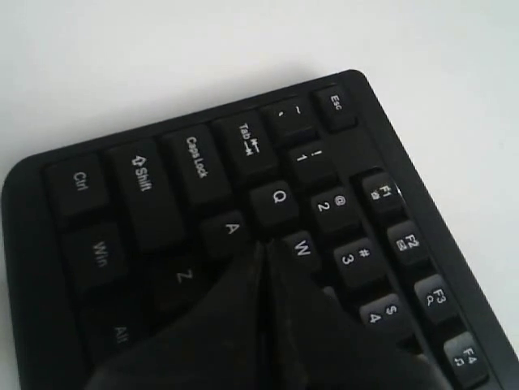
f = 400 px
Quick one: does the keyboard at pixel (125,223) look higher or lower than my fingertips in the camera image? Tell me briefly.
In the camera image, the keyboard at pixel (125,223) appears higher than the fingertips.
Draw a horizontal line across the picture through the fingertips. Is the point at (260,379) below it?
Yes.
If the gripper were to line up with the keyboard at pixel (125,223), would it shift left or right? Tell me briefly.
Left, judging by the image.
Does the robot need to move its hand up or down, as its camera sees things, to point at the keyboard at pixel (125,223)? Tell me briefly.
Move the hand up.
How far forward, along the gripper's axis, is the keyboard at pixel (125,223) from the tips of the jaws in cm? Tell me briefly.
1.4 cm or so.
